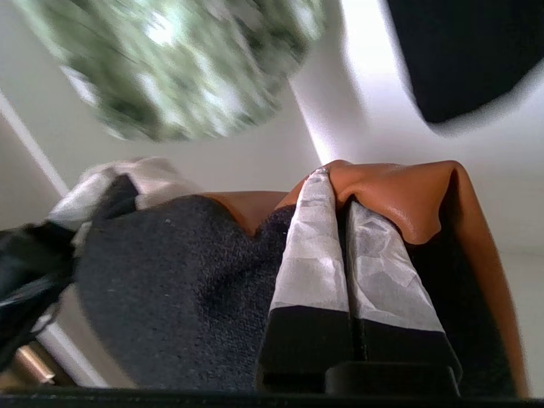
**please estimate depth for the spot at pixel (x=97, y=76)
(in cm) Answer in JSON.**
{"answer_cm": 45.9}

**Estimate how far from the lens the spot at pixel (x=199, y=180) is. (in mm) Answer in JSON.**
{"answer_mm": 612}

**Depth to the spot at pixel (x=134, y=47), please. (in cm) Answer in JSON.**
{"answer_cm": 48.4}

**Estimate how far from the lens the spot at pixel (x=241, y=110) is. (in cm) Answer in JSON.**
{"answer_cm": 47.4}

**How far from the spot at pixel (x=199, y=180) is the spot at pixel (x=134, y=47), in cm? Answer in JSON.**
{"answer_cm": 21.5}

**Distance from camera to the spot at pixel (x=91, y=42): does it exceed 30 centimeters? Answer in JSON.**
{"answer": true}

